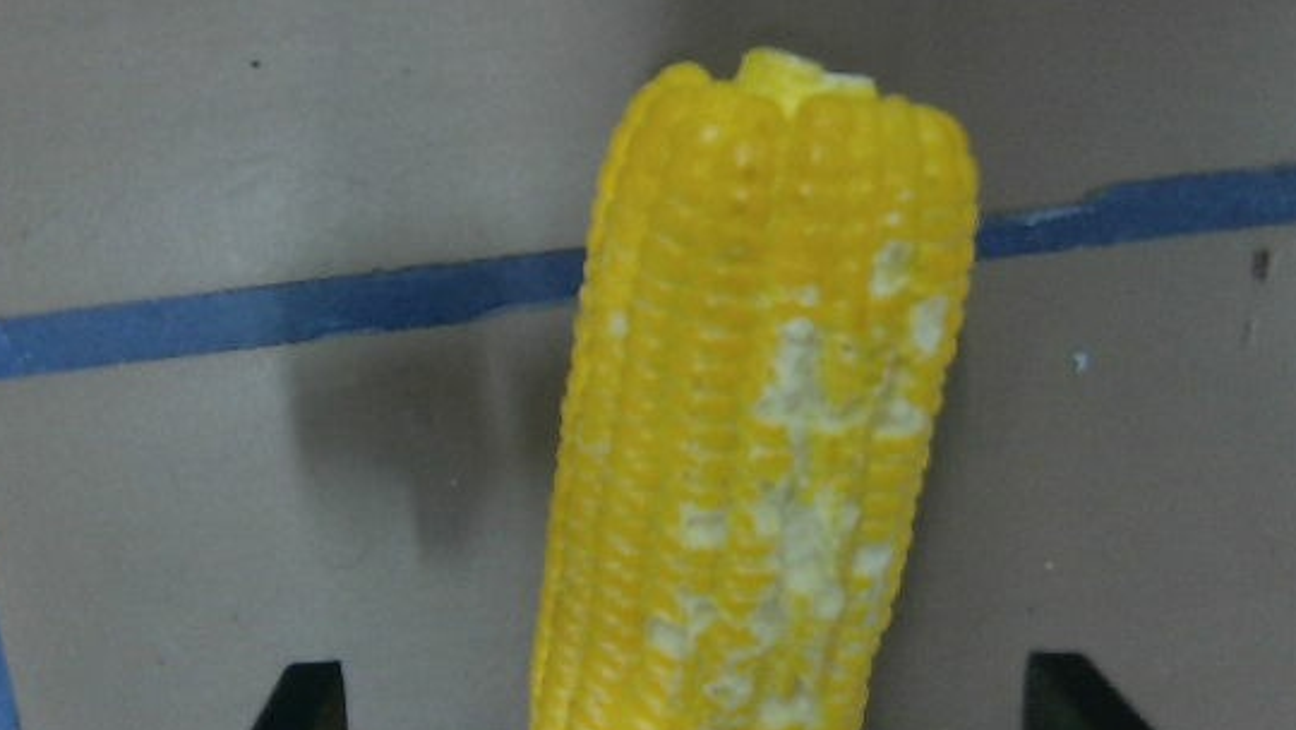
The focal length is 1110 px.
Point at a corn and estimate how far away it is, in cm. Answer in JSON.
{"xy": [788, 210], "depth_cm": 13.3}
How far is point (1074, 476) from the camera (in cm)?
19.1
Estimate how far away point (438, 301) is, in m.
0.181
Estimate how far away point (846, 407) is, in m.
0.137
